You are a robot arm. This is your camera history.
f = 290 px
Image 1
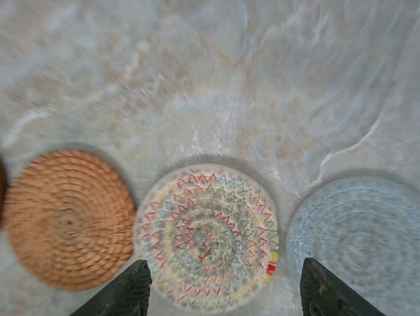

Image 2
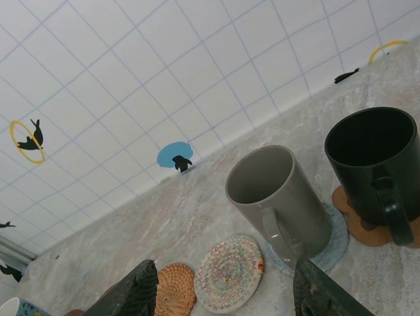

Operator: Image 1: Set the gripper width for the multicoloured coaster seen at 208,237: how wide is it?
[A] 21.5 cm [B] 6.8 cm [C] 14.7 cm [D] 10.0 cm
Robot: [D]
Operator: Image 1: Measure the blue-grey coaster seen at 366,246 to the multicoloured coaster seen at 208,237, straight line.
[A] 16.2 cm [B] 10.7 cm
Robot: [B]
